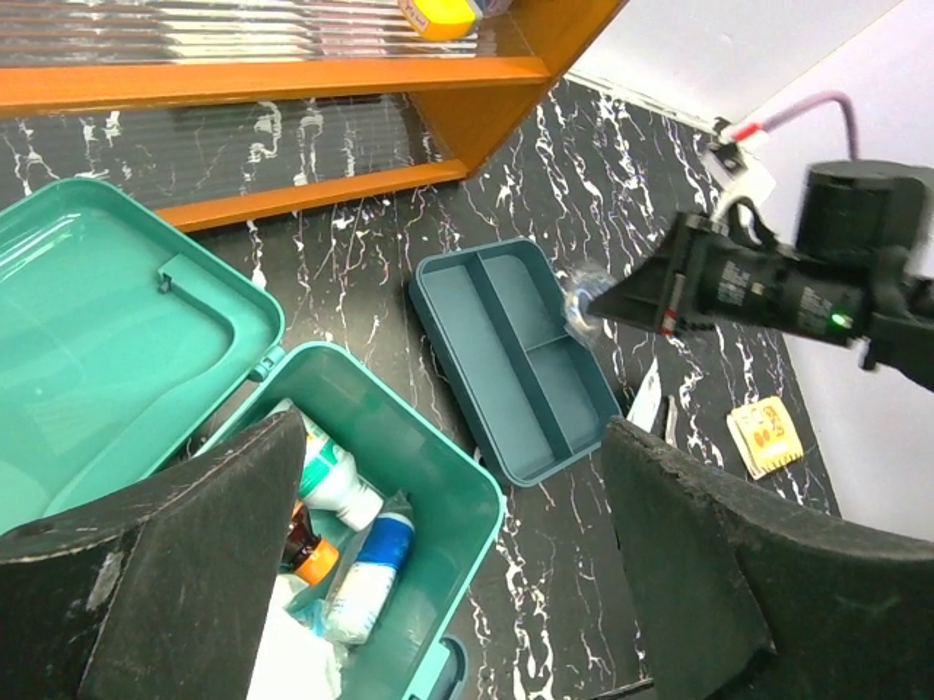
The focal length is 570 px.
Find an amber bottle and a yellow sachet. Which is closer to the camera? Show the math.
Amber bottle: at (308, 556), depth ≈ 35.7 cm
Yellow sachet: at (766, 435), depth ≈ 68.5 cm
Compare the depths: 35.7 < 68.5
Answer: amber bottle
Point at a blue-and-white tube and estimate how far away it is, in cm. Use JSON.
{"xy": [365, 569], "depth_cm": 36.3}
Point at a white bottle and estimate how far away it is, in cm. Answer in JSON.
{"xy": [334, 477], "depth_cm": 37.5}
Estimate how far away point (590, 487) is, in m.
0.54
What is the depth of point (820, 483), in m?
0.72
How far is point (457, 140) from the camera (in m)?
0.57
